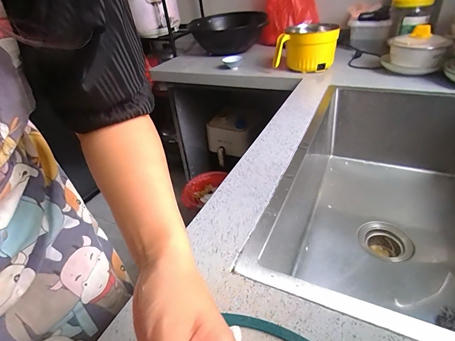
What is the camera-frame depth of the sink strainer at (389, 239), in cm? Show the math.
Opposite edges: (358, 227), (413, 255)
Actual span across the view ~ 13.5 cm
Span in the image = sqrt((413 - 358)**2 + (255 - 227)**2) = 62 px
Focal length ~ 280 px
Depth = focal length * actual span / span in the image = 280 * 13.5 / 62 = 61.0 cm
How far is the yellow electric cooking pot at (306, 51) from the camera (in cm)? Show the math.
Opposite edges: (275, 48), (336, 48)
Actual span across the view ~ 20.7 cm
Span in the image = 336 - 275 = 61 px
Depth = focal length * actual span / span in the image = 280 * 20.7 / 61 = 95.0 cm
